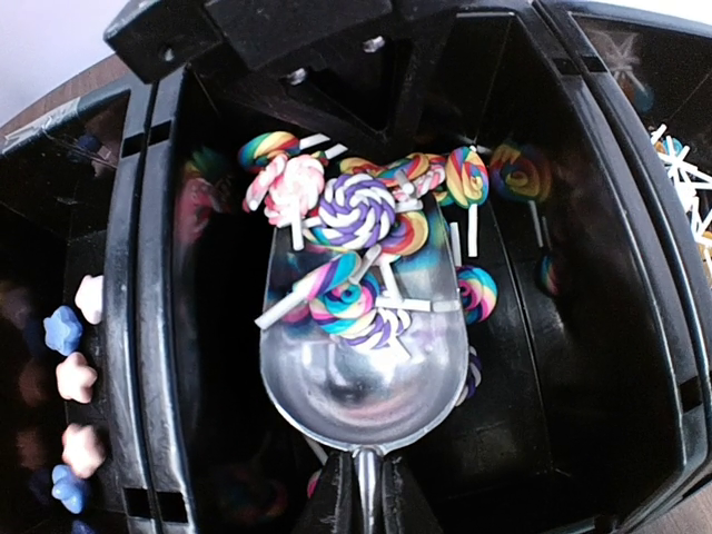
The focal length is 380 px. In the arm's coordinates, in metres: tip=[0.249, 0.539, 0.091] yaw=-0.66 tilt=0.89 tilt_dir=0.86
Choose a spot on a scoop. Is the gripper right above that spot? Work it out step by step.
Scoop: pixel (372, 403)
Spot straight below the gripper: (367, 466)
Error right in the picture: about 0.002 m
Error up in the picture: about 0.018 m
Picture right, in the arm's axes = (cos(yaw), sin(yaw)) = (cos(-0.66), sin(-0.66)) = (0.790, -0.613)
Picture up, in the arm's axes = (-sin(yaw), cos(yaw)) = (0.613, 0.790)
Move = error right * picture right + error up * picture up = 0.002 * (0.790, -0.613) + 0.018 * (0.613, 0.790) = (0.013, 0.013) m
Target = tip + move = (0.249, 0.539) + (0.013, 0.013) = (0.262, 0.552) m
Length of the move = sqrt(0.013^2 + 0.013^2) = 0.018 m
Lined up (within 0.02 m)? 0.018 < 0.02, so yes
